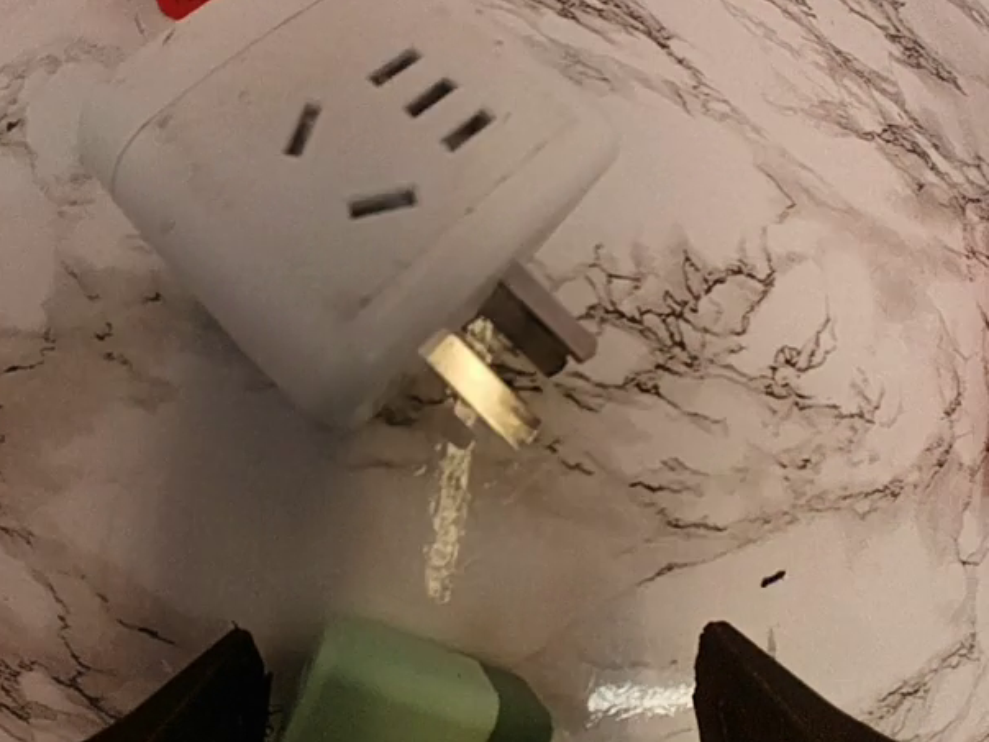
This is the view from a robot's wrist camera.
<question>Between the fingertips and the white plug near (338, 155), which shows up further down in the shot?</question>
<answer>The fingertips</answer>
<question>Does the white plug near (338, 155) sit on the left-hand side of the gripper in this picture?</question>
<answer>Yes</answer>
